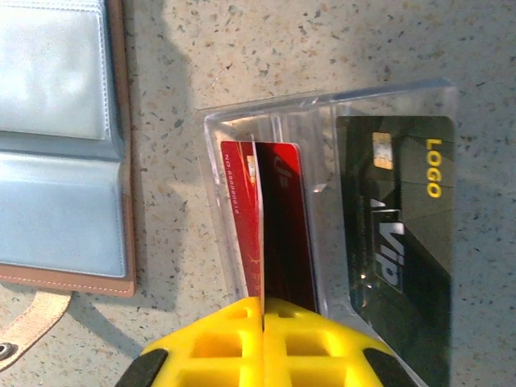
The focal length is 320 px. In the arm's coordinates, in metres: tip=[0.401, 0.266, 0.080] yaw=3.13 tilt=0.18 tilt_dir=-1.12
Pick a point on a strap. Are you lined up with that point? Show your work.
Strap: at (29, 326)
Where the gripper would land: (273, 227)
Error right in the image ≈ -0.127 m
Error up in the image ≈ -0.051 m
Image right, in the arm's axes = (cos(yaw), sin(yaw)) = (cos(3.13), sin(3.13)) = (-1.000, 0.012)
Image up, in the arm's axes = (-sin(yaw), cos(yaw)) = (-0.012, -1.000)
Move = error right × image right + error up × image up = -0.127 × (-1.000, 0.012) + (-0.051) × (-0.012, -1.000) = (0.128, 0.049) m
Goal = tip + move = (0.401, 0.266) + (0.128, 0.049) = (0.529, 0.315) m
Length of the move = √(0.128² + 0.049²) = 0.137 m
Lined up (within 0.02 m)? 0.137 ≥ 0.02, so no
